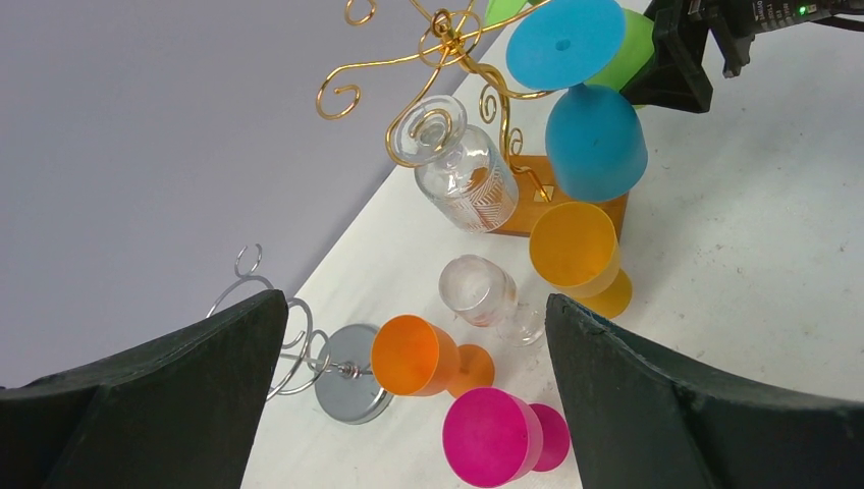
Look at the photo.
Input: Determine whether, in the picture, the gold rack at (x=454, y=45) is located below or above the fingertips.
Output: Above
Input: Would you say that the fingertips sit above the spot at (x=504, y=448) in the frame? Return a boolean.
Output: True
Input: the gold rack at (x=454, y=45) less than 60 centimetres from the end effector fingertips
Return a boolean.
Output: True
